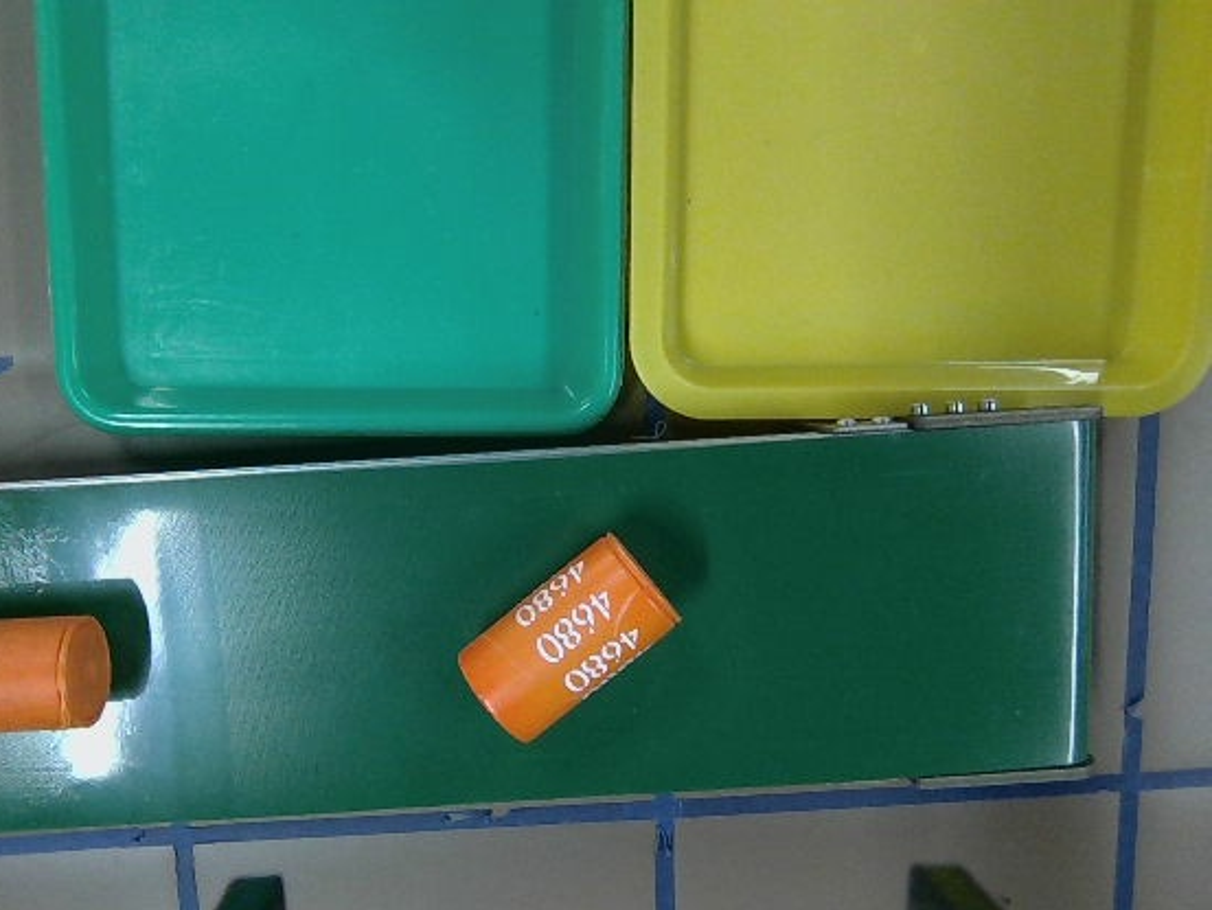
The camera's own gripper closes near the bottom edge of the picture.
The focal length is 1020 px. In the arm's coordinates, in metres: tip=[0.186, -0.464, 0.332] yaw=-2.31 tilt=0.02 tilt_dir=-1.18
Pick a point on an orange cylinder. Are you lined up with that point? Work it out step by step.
Orange cylinder: at (601, 612)
Going straight down, the gripper lands at: (543, 614)
Gap right in the picture ≈ 0.023 m
Gap up in the picture ≈ 0.000 m
Picture right, in the arm's axes = (cos(yaw), sin(yaw)) = (cos(-2.31), sin(-2.31)) = (-0.674, -0.739)
Picture up, in the arm's axes = (-sin(yaw), cos(yaw)) = (0.739, -0.674)
Move = gap right * picture right + gap up * picture up = 0.023 * (-0.674, -0.739) + 0.000 * (0.739, -0.674) = (-0.016, -0.017) m
Target = tip + move = (0.186, -0.464) + (-0.016, -0.017) = (0.170, -0.481) m
Distance to move = sqrt((-0.016)^2 + (-0.017)^2) = 0.023 m
Lined up (within 0.02 m)? 0.023 >= 0.02, so no
